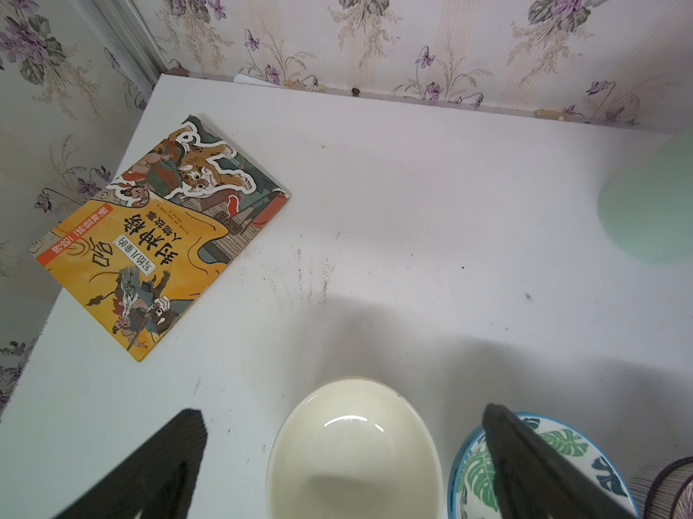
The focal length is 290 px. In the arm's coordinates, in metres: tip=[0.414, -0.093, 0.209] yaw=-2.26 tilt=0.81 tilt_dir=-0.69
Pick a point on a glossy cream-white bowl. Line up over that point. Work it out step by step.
Glossy cream-white bowl: at (354, 460)
Spot straight below the gripper: (345, 391)
Offset right in the image ≈ 0.006 m
Offset up in the image ≈ -0.051 m
Image right, in the arm's axes = (cos(yaw), sin(yaw)) = (cos(-2.26), sin(-2.26)) = (-0.636, -0.772)
Image up, in the arm's axes = (-sin(yaw), cos(yaw)) = (0.772, -0.636)
Move = offset right × image right + offset up × image up = 0.006 × (-0.636, -0.772) + (-0.051) × (0.772, -0.636) = (-0.043, 0.028) m
New position = tip + move = (0.414, -0.093) + (-0.043, 0.028) = (0.371, -0.065) m
Distance to move = √((-0.043)² + 0.028²) = 0.051 m
Already lined up (within 0.02 m)? 0.051 ≥ 0.02, so no
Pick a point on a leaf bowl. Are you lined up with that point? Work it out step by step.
Leaf bowl: at (472, 498)
Spot straight below the gripper: (345, 391)
Offset right in the image ≈ 0.099 m
Offset up in the image ≈ -0.076 m
Image right, in the arm's axes = (cos(yaw), sin(yaw)) = (cos(-2.26), sin(-2.26)) = (-0.636, -0.772)
Image up, in the arm's axes = (-sin(yaw), cos(yaw)) = (0.772, -0.636)
Move = offset right × image right + offset up × image up = 0.099 × (-0.636, -0.772) + (-0.076) × (0.772, -0.636) = (-0.122, -0.028) m
New position = tip + move = (0.414, -0.093) + (-0.122, -0.028) = (0.292, -0.121) m
Distance to move = √((-0.122)² + (-0.028)²) = 0.125 m
Lined up (within 0.02 m)? 0.125 ≥ 0.02, so no
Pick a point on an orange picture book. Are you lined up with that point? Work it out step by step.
Orange picture book: at (137, 253)
Spot straight below the gripper: (345, 391)
Offset right in the image ≈ -0.231 m
Offset up in the image ≈ 0.129 m
Image right, in the arm's axes = (cos(yaw), sin(yaw)) = (cos(-2.26), sin(-2.26)) = (-0.636, -0.772)
Image up, in the arm's axes = (-sin(yaw), cos(yaw)) = (0.772, -0.636)
Move = offset right × image right + offset up × image up = -0.231 × (-0.636, -0.772) + 0.129 × (0.772, -0.636) = (0.247, 0.096) m
New position = tip + move = (0.414, -0.093) + (0.247, 0.096) = (0.661, 0.003) m
Distance to move = √(0.247² + 0.096²) = 0.265 m
Lined up (within 0.02 m)? 0.265 ≥ 0.02, so no
